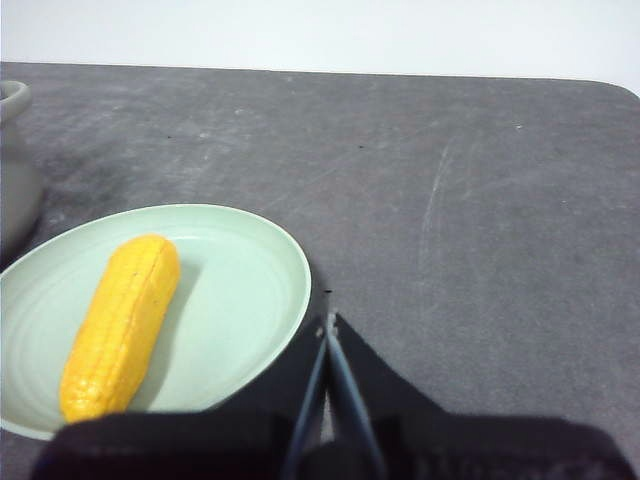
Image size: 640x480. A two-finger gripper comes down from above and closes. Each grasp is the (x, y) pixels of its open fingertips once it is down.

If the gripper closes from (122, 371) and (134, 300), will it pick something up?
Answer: No

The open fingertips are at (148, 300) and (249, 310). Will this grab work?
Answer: No

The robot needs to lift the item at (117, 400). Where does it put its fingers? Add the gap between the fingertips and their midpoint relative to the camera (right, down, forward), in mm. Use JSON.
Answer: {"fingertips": [[68, 326], [198, 318]], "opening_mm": 76, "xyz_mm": [-118, 51, 274]}

